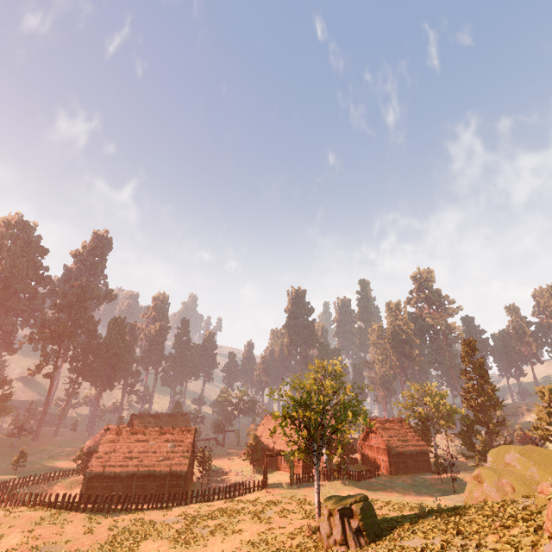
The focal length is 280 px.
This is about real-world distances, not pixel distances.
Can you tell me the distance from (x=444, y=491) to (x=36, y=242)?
10382 centimetres

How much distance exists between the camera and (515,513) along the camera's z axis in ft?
48.7

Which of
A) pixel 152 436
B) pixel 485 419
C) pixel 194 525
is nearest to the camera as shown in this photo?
pixel 194 525

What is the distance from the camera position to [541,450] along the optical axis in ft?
74.3

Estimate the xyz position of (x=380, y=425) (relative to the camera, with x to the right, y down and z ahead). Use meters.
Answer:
(18.97, 27.09, 49.97)

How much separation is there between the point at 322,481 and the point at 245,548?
21922 mm

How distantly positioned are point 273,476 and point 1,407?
56042 millimetres

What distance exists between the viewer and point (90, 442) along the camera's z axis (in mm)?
44312

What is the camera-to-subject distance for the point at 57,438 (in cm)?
6284

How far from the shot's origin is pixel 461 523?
15328 millimetres

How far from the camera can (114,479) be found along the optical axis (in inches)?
1373

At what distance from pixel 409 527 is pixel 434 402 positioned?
131 ft

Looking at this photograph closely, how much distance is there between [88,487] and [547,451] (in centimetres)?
4833

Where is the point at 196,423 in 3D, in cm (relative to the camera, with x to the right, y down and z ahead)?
(-2159, 3979, 7469)

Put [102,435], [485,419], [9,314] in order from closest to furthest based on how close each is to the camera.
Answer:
[102,435], [485,419], [9,314]

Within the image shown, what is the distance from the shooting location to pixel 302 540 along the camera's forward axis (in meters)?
18.6

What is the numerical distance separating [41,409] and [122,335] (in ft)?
87.1

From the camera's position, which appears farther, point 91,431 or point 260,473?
point 91,431

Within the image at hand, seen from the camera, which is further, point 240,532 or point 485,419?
point 485,419

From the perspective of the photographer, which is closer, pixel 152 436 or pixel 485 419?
pixel 152 436

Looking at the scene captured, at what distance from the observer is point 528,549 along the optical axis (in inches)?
409

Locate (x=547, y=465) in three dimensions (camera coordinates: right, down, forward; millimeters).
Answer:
(20485, 14298, 20844)

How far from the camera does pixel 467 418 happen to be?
161 ft
